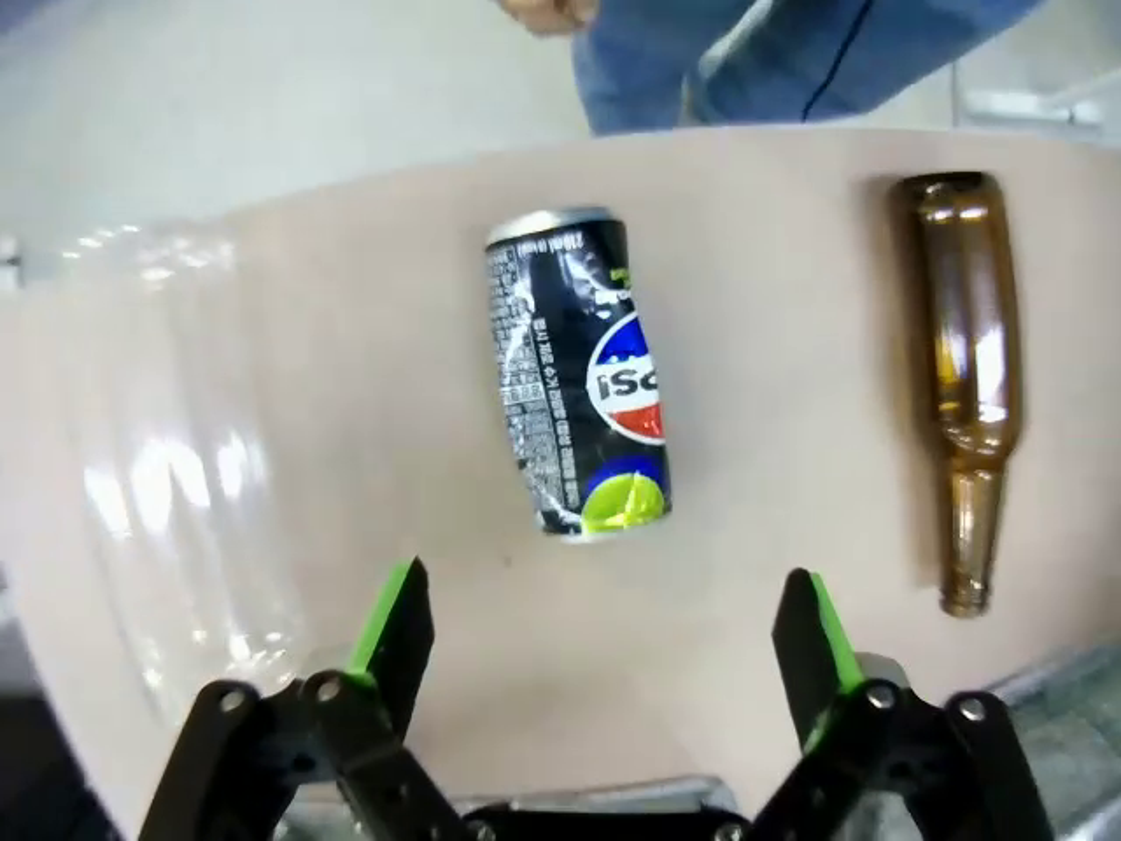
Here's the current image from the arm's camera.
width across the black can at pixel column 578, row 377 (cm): 5.4
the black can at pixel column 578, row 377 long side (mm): 113
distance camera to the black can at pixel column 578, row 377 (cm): 21.6
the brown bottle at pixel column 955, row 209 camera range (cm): 20.3
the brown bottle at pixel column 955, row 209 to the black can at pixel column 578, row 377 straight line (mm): 163
